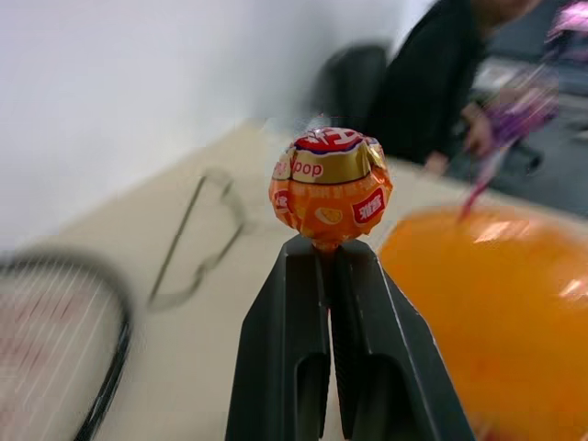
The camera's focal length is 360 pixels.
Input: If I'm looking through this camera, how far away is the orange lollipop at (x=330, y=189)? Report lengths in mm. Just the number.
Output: 75
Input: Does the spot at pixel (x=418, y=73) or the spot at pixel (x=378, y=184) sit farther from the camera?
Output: spot at pixel (x=418, y=73)
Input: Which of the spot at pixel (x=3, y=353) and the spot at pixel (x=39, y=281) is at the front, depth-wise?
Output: spot at pixel (x=3, y=353)
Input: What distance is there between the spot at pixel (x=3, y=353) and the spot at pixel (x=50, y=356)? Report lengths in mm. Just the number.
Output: 46
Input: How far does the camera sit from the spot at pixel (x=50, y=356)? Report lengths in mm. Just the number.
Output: 335
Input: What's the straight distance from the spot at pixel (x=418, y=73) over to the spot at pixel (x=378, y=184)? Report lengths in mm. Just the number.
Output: 964
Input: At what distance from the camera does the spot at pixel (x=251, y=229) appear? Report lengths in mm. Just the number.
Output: 509
